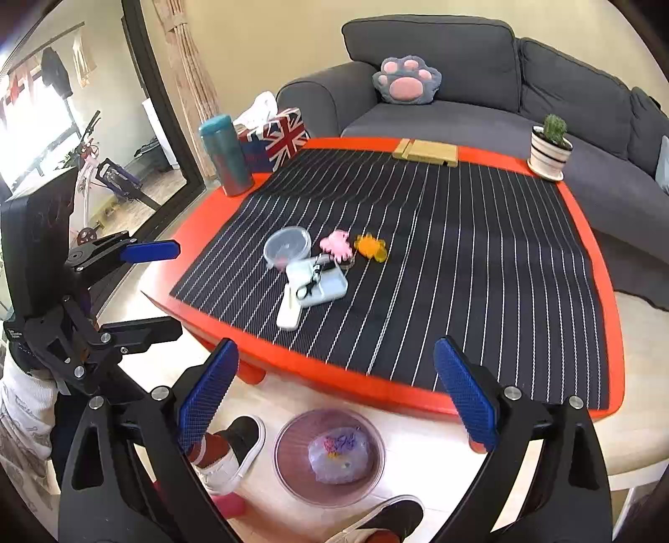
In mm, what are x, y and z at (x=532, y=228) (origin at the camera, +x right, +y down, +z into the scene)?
(290, -62, 291)

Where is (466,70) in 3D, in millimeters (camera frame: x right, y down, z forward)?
(547, -828, 715)

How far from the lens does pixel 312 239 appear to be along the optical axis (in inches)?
13.58

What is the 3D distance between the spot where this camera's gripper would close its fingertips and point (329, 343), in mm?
118

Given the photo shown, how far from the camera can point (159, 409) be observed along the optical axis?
0.190 ft

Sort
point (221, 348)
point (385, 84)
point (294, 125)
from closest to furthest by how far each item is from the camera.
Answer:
point (221, 348), point (294, 125), point (385, 84)

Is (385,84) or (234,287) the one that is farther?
(385,84)

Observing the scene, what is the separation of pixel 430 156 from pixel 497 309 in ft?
1.059

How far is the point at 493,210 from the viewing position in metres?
0.325

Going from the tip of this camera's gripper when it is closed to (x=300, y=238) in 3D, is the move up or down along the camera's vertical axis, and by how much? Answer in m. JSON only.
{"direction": "up", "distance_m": 0.076}

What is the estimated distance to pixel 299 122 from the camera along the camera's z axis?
0.535 meters

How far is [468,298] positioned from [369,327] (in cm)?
11.0

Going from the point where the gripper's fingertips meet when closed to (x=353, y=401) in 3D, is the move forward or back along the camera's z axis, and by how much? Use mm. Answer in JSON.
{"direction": "forward", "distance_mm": 98}

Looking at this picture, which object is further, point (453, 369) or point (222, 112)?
point (222, 112)

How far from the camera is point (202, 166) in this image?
140.9 centimetres

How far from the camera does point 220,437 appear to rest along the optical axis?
1.548 ft

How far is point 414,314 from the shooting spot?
0.247 m

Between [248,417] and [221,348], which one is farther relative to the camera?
[248,417]

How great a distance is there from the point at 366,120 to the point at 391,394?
81.6 cm

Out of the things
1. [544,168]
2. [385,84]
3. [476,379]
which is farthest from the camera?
[385,84]

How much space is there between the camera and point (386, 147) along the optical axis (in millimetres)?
499

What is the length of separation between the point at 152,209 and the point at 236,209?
1368mm

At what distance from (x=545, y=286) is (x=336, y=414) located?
43.5 cm

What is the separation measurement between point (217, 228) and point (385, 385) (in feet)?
1.183

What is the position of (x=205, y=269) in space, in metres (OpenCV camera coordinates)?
(-0.189, -0.002, 0.344)

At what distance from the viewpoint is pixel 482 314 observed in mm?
231

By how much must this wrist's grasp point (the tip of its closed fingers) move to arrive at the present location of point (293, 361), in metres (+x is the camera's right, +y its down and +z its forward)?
(-0.041, 0.051, 0.106)
